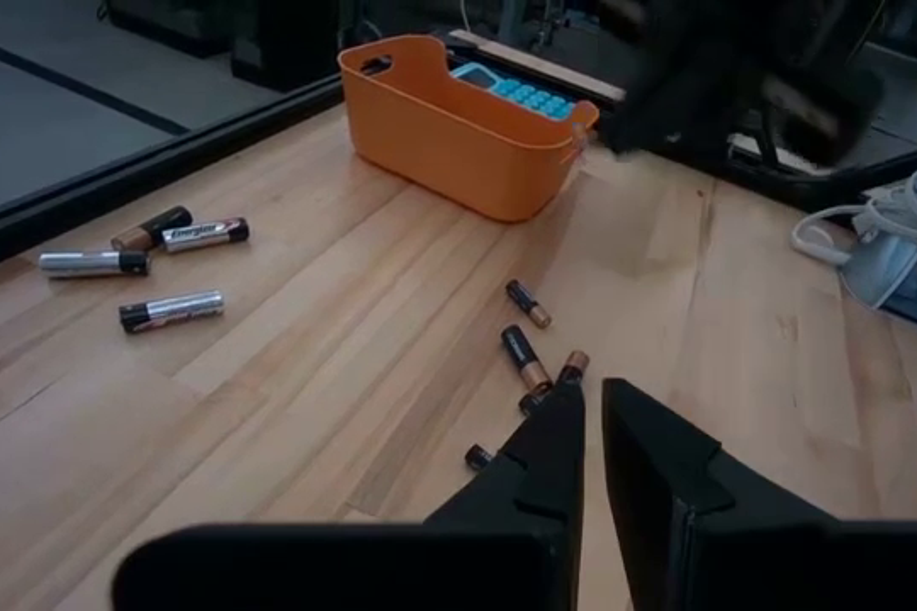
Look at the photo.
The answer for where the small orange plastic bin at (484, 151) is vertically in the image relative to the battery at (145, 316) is up.
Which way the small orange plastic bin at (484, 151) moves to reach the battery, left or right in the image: left.
